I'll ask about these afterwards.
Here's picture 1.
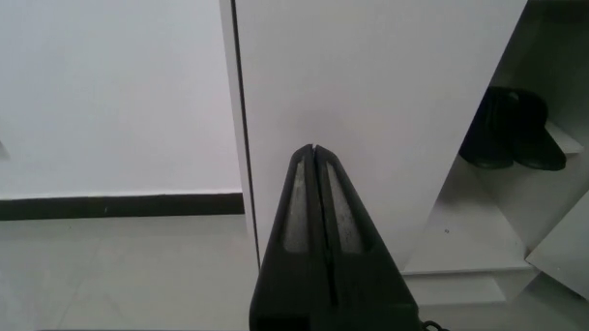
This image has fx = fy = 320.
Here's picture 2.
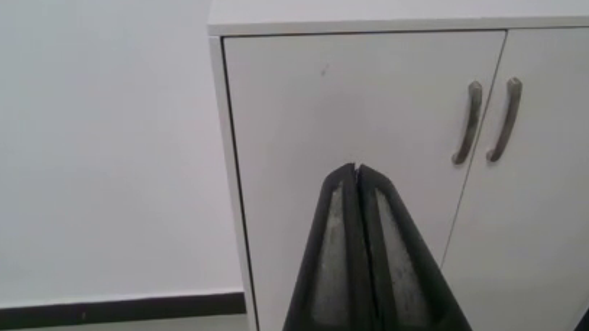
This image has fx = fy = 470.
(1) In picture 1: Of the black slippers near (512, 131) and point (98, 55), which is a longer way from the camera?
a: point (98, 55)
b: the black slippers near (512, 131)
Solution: a: point (98, 55)
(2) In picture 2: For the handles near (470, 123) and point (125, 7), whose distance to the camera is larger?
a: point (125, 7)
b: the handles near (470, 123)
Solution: a: point (125, 7)
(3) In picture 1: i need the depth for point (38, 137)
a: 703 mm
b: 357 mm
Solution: a: 703 mm
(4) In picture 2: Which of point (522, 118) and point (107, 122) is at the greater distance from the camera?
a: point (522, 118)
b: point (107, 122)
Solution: b: point (107, 122)
